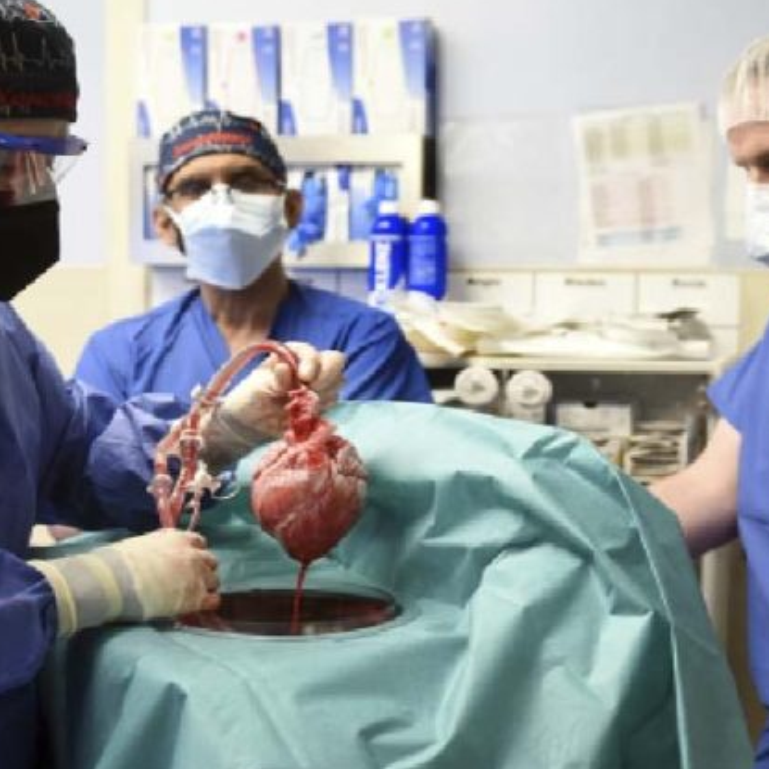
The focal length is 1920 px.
* **the pig heart width estimate:** 0.09 meters.
* **depth at the pig heart:** 1.53 meters.
* **camera-to-white surgical glove at (134, 580) distance:** 1.46 meters.
* **longest extent of the pig heart:** 0.14 meters.
